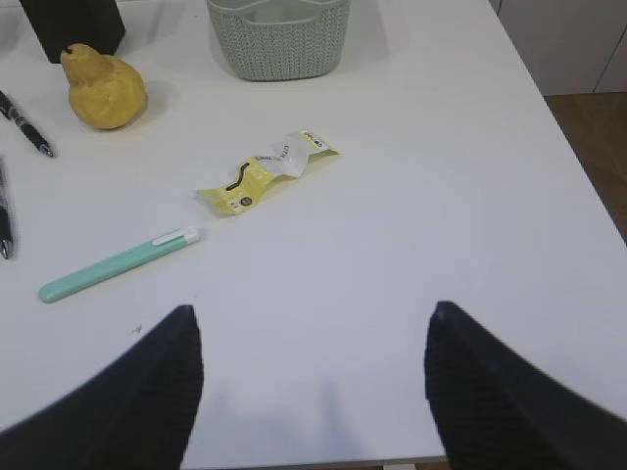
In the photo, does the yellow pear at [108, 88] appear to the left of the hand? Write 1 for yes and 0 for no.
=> 1
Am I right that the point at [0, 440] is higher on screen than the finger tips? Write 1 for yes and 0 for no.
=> 0.
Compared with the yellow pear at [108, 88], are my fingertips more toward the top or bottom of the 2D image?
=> Bottom.
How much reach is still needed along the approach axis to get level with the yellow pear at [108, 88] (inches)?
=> ~14.8 inches.
